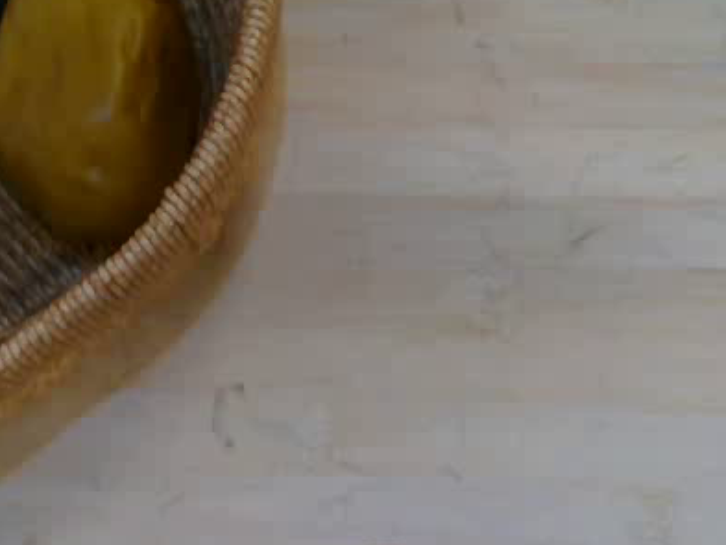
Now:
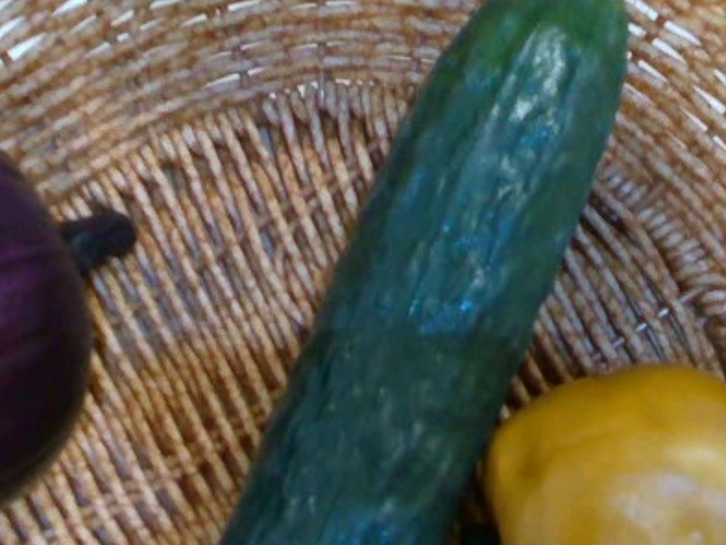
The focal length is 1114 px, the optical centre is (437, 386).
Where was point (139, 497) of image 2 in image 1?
out of view
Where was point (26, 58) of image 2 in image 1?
out of view
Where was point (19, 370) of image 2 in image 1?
out of view
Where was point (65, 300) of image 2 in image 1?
out of view
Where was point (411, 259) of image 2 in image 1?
out of view
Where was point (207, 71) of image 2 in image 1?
out of view
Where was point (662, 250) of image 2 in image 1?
out of view
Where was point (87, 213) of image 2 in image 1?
out of view
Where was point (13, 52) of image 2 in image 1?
out of view
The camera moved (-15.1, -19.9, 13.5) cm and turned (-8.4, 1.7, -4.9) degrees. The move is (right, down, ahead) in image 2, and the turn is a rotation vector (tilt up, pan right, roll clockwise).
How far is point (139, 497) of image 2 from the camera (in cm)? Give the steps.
In image 1: out of view, so can't triangulate
Depth: about 24.0 cm
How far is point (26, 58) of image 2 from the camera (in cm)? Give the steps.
In image 1: out of view, so can't triangulate
Depth: about 22.6 cm
